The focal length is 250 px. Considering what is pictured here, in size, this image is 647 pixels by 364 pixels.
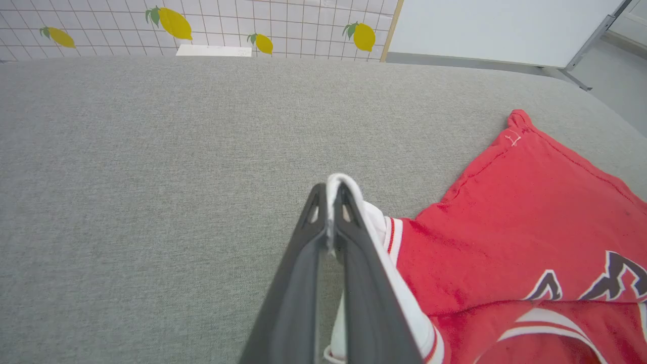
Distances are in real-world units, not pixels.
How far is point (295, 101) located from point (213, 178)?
0.437 feet

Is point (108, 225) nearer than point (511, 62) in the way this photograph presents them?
Yes

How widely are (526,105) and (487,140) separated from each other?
0.157 m

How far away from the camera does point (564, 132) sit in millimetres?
330

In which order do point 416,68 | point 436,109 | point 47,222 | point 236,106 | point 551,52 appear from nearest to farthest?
point 47,222
point 236,106
point 436,109
point 416,68
point 551,52

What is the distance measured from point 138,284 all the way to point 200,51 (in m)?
0.793

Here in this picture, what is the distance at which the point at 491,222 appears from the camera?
203 millimetres

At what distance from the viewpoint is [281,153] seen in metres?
0.230

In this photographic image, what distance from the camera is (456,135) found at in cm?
28.4

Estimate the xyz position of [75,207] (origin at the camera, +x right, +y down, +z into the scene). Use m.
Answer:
(-0.183, 0.025, 0.176)

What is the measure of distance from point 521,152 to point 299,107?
9.91 inches

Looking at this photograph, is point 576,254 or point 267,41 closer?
point 576,254

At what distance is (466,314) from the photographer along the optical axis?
157 mm

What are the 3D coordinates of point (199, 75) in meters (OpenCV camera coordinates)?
(-0.151, -0.121, 0.302)

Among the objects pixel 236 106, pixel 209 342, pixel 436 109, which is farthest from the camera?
pixel 436 109

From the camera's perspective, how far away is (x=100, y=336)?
13.4cm

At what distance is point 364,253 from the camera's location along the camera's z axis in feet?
0.229

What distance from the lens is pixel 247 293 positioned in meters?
0.158

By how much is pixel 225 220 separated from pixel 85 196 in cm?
11.1

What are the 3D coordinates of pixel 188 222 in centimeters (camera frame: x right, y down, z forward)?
(-9.8, 3.6, 17.9)

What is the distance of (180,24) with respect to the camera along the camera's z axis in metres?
0.720

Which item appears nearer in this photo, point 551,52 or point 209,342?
point 209,342

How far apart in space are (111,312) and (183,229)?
61 millimetres
